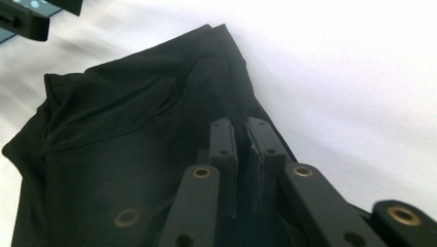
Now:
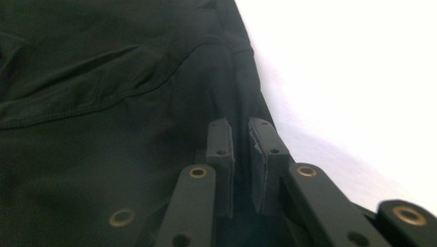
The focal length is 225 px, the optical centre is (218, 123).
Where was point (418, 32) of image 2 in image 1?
[402, 82]
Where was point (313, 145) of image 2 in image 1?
hidden
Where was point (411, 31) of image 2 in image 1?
[396, 81]
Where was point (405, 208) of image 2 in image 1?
on the gripper
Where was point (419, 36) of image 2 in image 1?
[403, 86]
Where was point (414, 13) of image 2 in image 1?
[399, 65]
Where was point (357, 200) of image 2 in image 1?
hidden
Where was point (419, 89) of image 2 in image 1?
[401, 135]
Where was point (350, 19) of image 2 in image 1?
[343, 67]
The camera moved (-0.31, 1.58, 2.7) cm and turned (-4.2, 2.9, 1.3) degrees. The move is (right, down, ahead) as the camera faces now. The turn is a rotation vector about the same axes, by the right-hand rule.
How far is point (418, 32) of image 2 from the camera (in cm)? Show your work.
Same point in image 1: (402, 82)
Lens distortion: small
With the camera's turn undone = (402, 82) rotated by (4.2, -2.9, -1.3) degrees = (385, 63)
Shift in x = 385 - 418 = -33 px
Pixels from centre = 385 - 218 = 167 px
Depth = (focal length · move right - pixels from centre · move ahead) / shift = (225 · (-0.31) - 167 · 2.7) / (-33) = (-69.75 - 450.9) / (-33) = -520.65 / (-33) = 15.8 cm
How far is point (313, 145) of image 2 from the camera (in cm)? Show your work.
Same point in image 1: hidden, so can't triangulate
Estimated depth ≈ 13.5 cm
